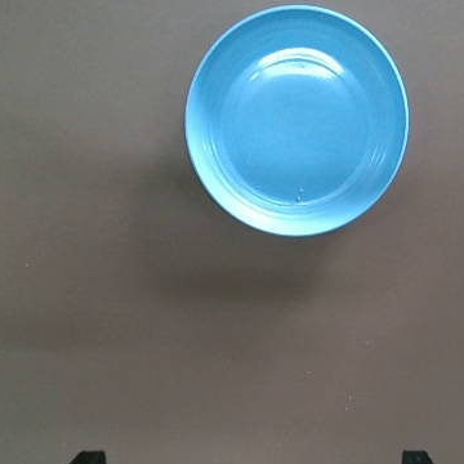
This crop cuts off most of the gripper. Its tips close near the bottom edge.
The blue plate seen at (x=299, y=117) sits 36.0 cm from the gripper's fingertips.
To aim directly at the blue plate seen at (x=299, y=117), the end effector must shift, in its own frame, up.
